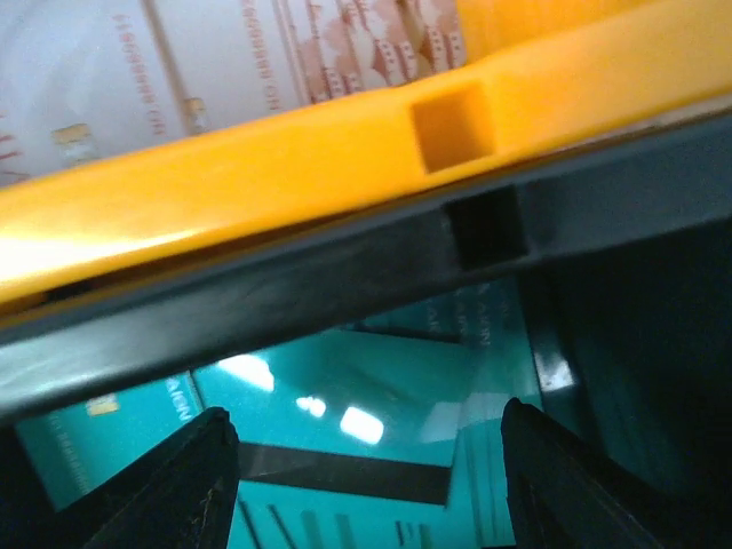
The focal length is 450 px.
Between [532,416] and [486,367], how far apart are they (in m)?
0.04

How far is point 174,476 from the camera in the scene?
70mm

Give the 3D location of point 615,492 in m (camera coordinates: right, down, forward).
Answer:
(0.033, 0.029, 0.059)

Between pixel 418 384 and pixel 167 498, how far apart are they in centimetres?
7.3

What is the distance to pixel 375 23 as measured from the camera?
0.10 metres

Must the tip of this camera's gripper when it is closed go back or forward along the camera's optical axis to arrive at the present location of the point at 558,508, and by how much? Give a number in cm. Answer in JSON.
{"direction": "back", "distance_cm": 2.3}

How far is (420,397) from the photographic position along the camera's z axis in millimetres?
126

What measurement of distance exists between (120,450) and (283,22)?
0.404 feet

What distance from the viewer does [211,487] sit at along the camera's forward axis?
0.09 metres

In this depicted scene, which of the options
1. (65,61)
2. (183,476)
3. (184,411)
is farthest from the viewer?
(184,411)

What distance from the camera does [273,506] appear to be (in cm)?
13.2

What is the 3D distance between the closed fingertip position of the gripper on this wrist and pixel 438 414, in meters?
0.04

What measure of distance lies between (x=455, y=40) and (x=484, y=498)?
0.13 meters

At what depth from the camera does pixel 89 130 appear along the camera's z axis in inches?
4.10

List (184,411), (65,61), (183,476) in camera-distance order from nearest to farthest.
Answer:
(183,476) < (65,61) < (184,411)

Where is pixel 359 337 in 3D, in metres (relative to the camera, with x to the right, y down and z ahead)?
(-0.002, 0.017, 0.122)

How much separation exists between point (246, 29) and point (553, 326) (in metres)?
0.11

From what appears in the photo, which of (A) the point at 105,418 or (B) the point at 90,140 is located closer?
(B) the point at 90,140

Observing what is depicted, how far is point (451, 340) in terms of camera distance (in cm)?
12.3

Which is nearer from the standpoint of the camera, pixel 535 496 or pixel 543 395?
pixel 535 496

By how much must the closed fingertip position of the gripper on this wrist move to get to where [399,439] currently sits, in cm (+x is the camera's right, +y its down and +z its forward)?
(0.9, 1.4, 3.2)

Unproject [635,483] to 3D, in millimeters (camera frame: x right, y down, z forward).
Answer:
(37, 28, 61)

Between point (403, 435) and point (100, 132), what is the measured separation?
11.0 cm

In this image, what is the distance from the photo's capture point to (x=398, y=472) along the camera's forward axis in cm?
13.0

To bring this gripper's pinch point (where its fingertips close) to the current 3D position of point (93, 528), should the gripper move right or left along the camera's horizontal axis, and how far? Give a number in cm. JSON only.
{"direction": "left", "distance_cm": 3.3}

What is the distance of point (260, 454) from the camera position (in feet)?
0.42

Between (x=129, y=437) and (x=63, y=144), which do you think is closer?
(x=63, y=144)
